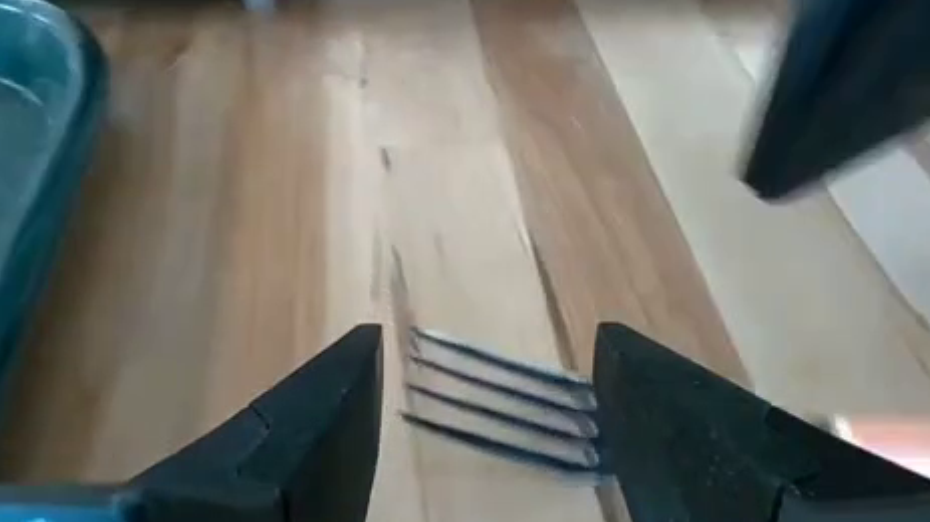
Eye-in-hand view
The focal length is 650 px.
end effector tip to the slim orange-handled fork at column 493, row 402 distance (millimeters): 42
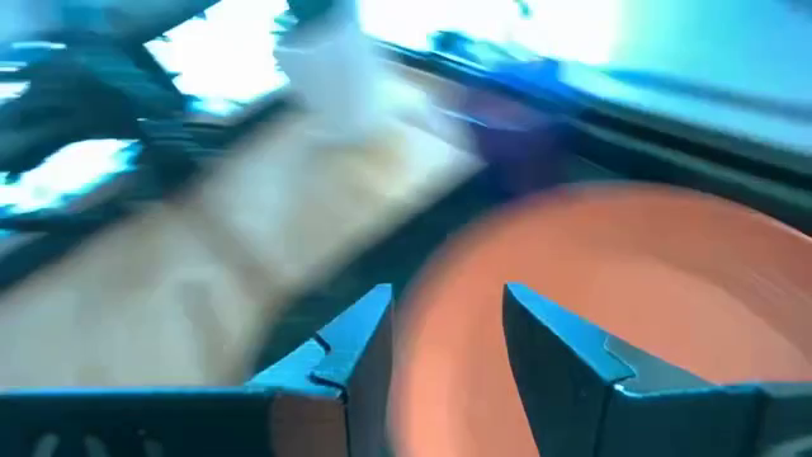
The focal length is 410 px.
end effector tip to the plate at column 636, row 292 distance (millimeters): 200
